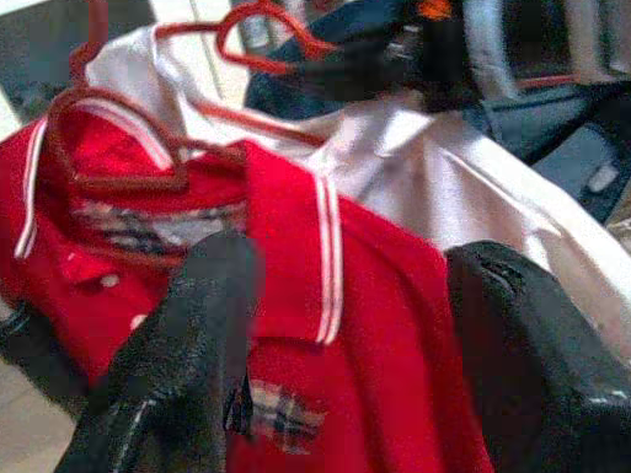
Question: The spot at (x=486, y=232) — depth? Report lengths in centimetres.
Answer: 28.5 centimetres

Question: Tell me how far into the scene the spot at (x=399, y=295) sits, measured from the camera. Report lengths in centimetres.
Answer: 28.3 centimetres

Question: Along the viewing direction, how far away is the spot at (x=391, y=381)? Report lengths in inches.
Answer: 11.9 inches

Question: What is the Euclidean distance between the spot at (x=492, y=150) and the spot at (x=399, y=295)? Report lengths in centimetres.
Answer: 9.8 centimetres

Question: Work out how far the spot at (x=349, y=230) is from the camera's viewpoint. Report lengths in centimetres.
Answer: 26.9 centimetres

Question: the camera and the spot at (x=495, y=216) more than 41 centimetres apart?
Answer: no

